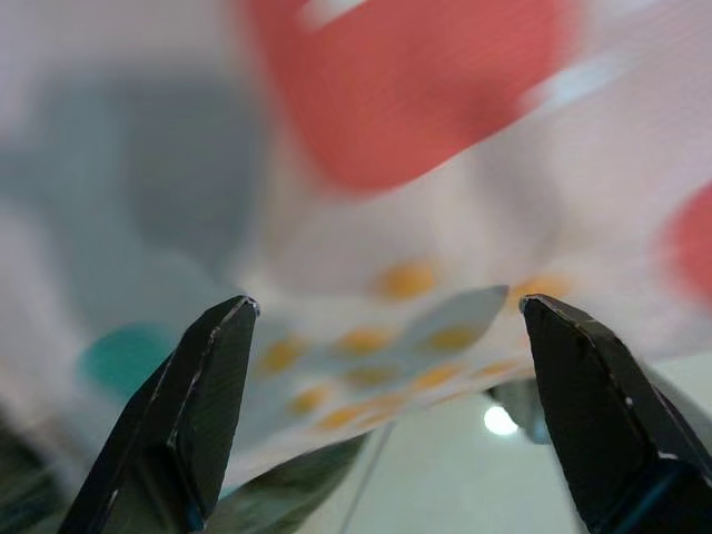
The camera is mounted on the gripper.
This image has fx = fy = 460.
How far is the surface at (218, 346) from where the picture was taken in metres? No need to be exact. Answer in a sentence. Seen from the camera, the surface at (218, 346) lies at a depth of 0.08 meters.
How far is the surface at (603, 366) from where the picture was taken in metres? No need to be exact. Answer in a sentence. Seen from the camera, the surface at (603, 366) lies at a depth of 0.08 meters.
How far is the surface at (229, 81) from where the picture was taken in metres? No need to be exact. Answer in a sentence. Seen from the camera, the surface at (229, 81) lies at a depth of 0.09 meters.
How far is the surface at (646, 238) from where the picture was taken in metres? No need to be exact. Answer in a sentence. Seen from the camera, the surface at (646, 238) lies at a depth of 0.11 meters.
